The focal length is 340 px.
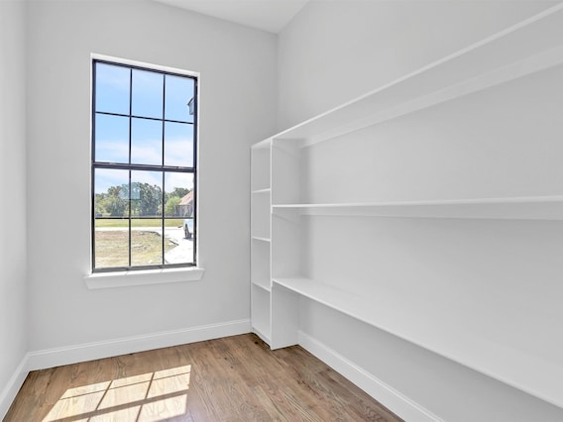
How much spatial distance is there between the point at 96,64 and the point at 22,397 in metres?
2.45

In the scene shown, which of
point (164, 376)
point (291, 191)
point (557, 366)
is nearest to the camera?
point (557, 366)

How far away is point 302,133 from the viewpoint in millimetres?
2543

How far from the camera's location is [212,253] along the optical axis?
10.2ft

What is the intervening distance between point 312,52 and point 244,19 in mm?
831

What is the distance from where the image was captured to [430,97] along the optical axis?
1.72 meters

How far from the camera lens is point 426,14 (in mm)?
1783

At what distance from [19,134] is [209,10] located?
183cm

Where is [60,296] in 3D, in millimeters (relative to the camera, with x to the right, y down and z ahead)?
(-1677, 651, 2556)

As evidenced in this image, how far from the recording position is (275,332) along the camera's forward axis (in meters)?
2.81

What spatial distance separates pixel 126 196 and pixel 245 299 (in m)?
1.42

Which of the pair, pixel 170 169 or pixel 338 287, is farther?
pixel 170 169

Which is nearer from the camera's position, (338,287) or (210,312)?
(338,287)

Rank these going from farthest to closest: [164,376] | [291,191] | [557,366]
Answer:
[291,191] > [164,376] > [557,366]

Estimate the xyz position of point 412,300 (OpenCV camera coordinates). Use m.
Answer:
(0.71, 0.48, 1.84)

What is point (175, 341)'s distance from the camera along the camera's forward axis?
2927mm

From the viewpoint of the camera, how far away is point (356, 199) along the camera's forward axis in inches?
88.7

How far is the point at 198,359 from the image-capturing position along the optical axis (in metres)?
2.67

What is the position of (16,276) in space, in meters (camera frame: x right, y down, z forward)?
(-1.74, 0.43, 2.20)

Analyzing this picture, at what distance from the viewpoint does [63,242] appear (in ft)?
8.40

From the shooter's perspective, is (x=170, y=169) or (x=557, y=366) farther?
(x=170, y=169)

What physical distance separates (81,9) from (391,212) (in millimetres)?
2750

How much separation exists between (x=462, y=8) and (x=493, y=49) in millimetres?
558
